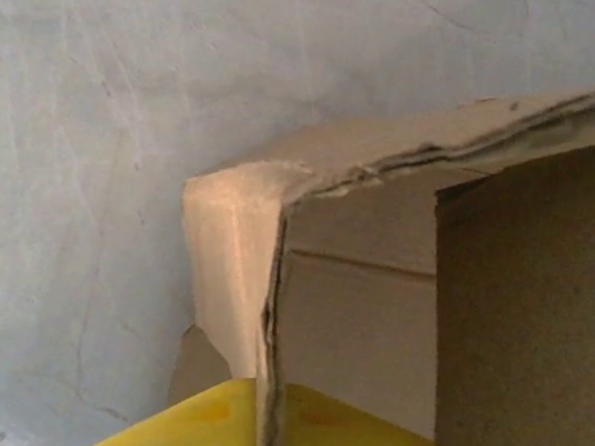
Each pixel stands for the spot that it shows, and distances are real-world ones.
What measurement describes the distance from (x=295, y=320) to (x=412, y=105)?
0.259 ft

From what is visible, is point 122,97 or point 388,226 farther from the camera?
point 388,226

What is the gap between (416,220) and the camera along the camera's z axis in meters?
0.196

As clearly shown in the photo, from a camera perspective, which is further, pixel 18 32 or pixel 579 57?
pixel 579 57

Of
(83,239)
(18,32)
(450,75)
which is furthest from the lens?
(450,75)

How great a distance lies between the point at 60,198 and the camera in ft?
0.582

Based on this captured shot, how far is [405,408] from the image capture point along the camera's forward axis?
0.205 metres

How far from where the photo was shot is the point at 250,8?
0.588 ft

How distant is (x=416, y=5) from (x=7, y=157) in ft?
0.433

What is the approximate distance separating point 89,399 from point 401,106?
0.449 feet

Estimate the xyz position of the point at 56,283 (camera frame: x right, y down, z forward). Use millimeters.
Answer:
(-72, 18, 184)

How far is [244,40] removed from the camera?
0.594 ft

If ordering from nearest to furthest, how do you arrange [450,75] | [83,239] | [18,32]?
1. [18,32]
2. [83,239]
3. [450,75]

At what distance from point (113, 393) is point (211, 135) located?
0.088m

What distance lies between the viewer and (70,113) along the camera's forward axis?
0.172 meters

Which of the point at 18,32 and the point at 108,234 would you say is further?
the point at 108,234

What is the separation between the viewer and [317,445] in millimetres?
74

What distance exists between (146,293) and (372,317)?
0.234 ft

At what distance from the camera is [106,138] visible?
17.7 cm

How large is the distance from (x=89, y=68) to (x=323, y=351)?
11.2cm

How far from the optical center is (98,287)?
0.188 m

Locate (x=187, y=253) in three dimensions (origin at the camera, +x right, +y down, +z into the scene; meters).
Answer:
(-0.034, 0.009, 0.193)

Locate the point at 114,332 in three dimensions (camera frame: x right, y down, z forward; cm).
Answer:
(-5.7, 3.4, 19.3)
